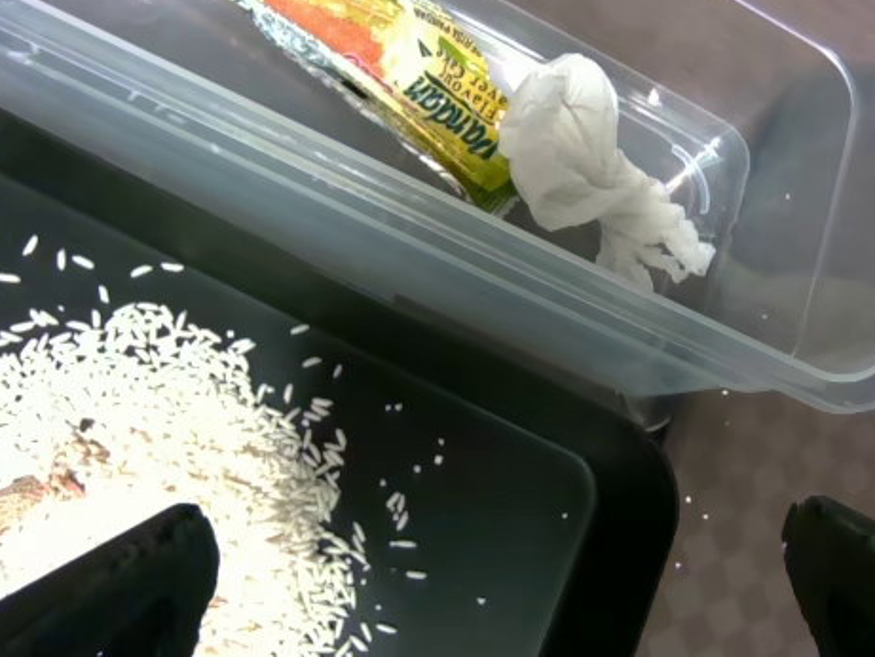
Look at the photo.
Operator: What translation of the gripper, in its own frame, lands the fingertips on the white tissue near (577, 181)?
Robot: Right: 2.6 centimetres; up: 2.5 centimetres; forward: 12.1 centimetres
Operator: Is the black tray near (543, 507) inside 24 centimetres of the manipulator's finger tips? Return a boolean.
Robot: True
